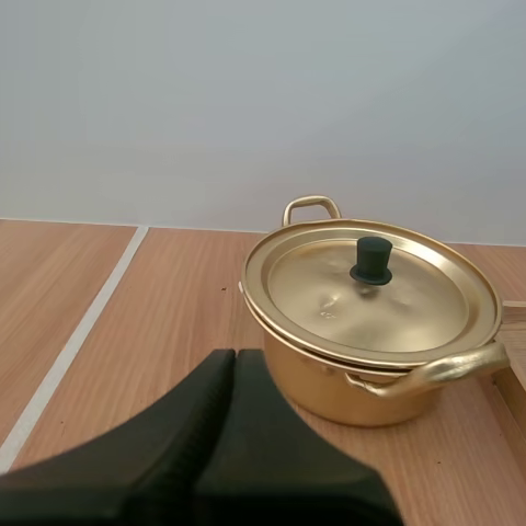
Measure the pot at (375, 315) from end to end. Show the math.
Real size ≈ 15.6 cm
Opposite edges: (242, 275), (491, 372)
Apparent size = √((491 - 242)² + (372 - 275)²) = 267 px
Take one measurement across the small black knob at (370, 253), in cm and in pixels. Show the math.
Real size ≈ 3.0 cm
Opposite edges: (370, 237), (370, 284)
Apparent size = 284 - 237 = 47 px
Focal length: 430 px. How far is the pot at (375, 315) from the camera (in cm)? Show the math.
Distance = focal length × real size / apparent size = 430 × 15.6 / 267 = 25.1 cm
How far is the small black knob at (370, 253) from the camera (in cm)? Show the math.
Distance = focal length × real size / apparent size = 430 × 3.0 / 47 = 27.4 cm
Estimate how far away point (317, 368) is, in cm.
23.7
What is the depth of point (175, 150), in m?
0.444
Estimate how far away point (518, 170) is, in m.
0.454
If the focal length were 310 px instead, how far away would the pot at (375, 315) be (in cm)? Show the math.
Distance = focal length × real size / apparent size = 310 × 15.6 / 267 = 18.1 cm
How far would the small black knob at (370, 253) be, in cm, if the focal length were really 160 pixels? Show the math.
Distance = focal length × real size / apparent size = 160 × 3.0 / 47 = 10.2 cm
